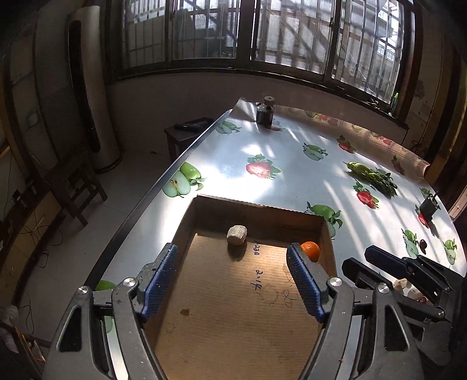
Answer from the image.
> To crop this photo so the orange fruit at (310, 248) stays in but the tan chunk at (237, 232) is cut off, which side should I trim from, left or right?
left
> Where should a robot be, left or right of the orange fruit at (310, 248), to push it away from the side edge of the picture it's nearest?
right
